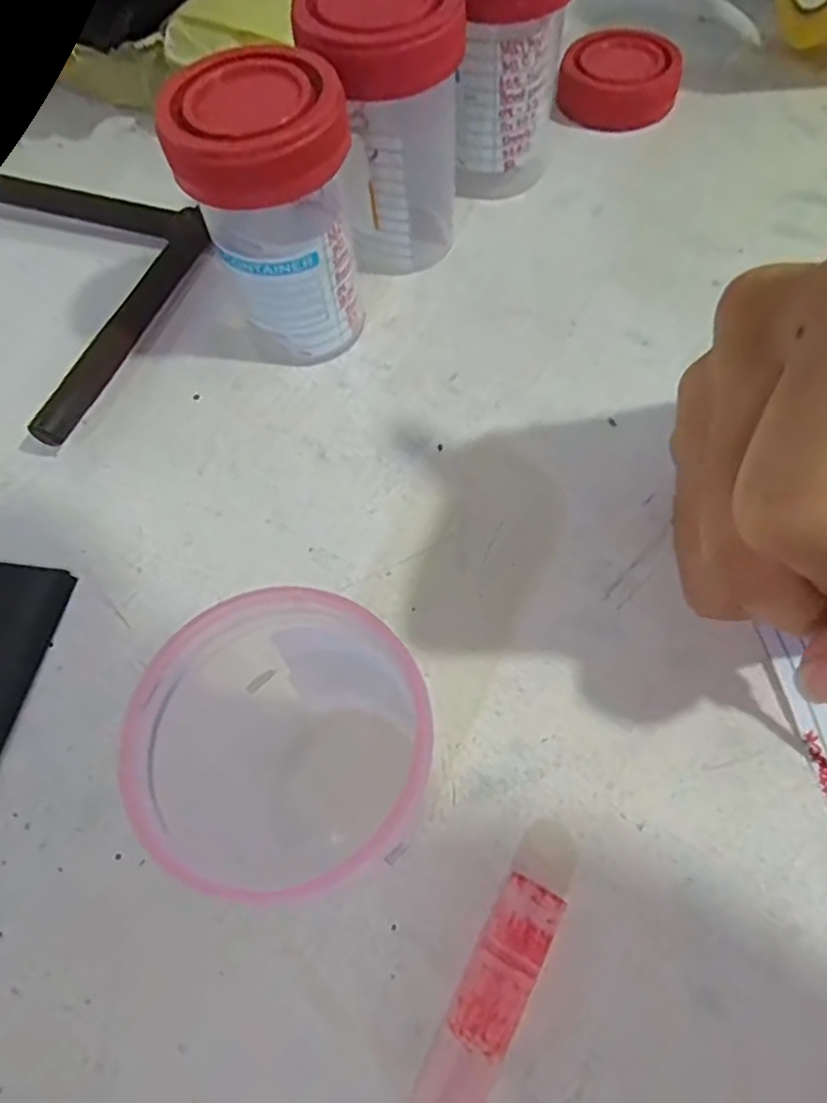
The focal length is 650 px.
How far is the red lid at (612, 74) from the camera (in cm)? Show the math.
Endpoints: (557, 78), (681, 78)
Physical size ≈ 4.6 cm
Size in pixels = 681 − 557 = 124 px
Depth = focal length × physical size ÷ size in pixels = 650 × 4.6 ÷ 124 = 24.1 cm
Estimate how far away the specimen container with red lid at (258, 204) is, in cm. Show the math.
Endpoints: (219, 52), (347, 350)
Physical size ≈ 8.6 cm
Size in pixels = √((347 − 219)² + (350 − 52)²) = 324 px
Depth = focal length × physical size ÷ size in pixels = 650 × 8.6 ÷ 324 = 17.3 cm
